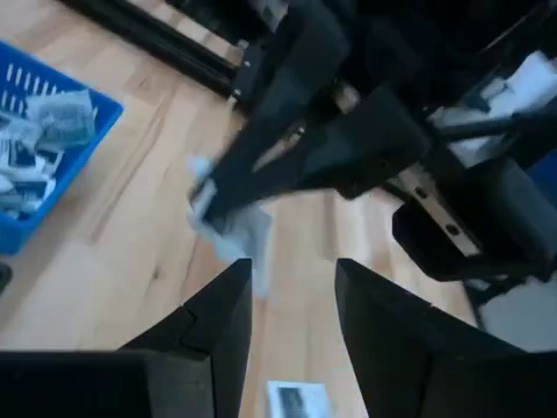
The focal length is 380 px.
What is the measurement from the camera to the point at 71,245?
10.72 inches

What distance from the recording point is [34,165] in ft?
0.906

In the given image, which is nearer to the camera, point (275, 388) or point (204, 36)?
point (275, 388)

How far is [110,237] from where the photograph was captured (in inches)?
11.62

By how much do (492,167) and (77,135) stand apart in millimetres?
307

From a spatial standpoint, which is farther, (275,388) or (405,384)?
(275,388)

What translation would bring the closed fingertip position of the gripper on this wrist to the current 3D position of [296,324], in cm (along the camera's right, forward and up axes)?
(1.1, 23.4, -8.6)

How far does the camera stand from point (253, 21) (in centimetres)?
17.8

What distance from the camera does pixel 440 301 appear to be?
19.83 inches

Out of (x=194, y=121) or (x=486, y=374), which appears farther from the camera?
(x=194, y=121)

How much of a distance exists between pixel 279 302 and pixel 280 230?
92 millimetres

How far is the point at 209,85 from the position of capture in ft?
1.724

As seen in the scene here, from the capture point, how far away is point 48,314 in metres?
0.234

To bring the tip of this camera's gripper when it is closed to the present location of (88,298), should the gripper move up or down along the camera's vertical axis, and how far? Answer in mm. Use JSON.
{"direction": "down", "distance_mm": 43}

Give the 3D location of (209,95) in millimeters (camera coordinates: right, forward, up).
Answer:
(-96, 517, 156)

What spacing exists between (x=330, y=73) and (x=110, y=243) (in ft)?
0.760

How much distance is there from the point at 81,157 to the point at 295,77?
0.191 metres

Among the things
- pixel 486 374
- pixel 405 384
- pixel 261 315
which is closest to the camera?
pixel 486 374

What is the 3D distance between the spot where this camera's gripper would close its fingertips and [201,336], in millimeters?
51

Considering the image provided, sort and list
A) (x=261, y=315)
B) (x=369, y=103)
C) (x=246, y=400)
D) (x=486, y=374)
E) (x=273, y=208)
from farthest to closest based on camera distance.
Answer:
(x=273, y=208)
(x=261, y=315)
(x=246, y=400)
(x=369, y=103)
(x=486, y=374)

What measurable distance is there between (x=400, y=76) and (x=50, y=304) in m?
0.245

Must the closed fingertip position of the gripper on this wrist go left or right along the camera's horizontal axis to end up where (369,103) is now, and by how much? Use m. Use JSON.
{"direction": "right", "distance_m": 0.025}

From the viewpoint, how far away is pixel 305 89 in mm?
133

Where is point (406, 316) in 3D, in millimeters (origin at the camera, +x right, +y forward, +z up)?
(24, 71, -20)

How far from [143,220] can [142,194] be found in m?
0.030

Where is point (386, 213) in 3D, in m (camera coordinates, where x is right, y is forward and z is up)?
(0.165, 0.583, -0.006)

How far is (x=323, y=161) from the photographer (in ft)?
0.436
